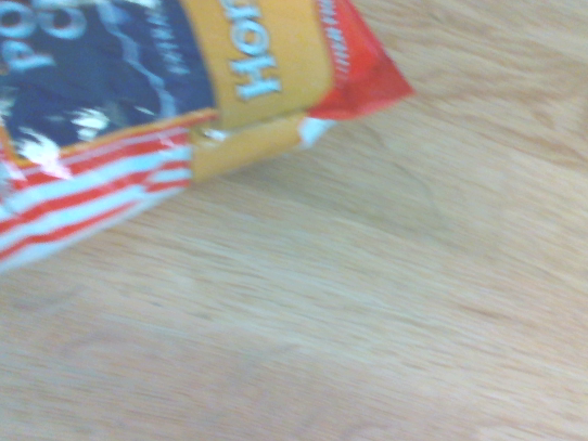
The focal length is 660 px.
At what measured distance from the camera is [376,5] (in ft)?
0.813

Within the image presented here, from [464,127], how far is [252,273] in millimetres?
100

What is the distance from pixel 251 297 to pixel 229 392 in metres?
0.031

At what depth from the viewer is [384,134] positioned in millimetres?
240

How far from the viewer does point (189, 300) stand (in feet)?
0.691

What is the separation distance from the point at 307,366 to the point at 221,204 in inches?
2.40

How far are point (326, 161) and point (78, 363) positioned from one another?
10.4 cm

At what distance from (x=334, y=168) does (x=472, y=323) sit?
2.95 inches

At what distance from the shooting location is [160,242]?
8.33 inches

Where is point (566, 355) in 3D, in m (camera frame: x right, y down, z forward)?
(0.102, 0.051, 0.244)

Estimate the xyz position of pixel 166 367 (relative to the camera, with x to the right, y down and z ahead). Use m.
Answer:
(-0.039, 0.046, 0.205)

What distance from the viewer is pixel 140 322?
20.5 centimetres

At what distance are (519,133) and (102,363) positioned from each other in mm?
173

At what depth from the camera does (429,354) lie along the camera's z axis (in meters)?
0.229

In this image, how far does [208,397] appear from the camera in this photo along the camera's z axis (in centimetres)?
20.7

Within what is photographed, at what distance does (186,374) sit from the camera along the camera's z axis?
8.11 inches

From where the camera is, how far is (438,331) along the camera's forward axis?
0.232m

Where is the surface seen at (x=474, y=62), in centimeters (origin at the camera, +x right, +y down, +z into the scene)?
(7.0, -6.2, 25.5)
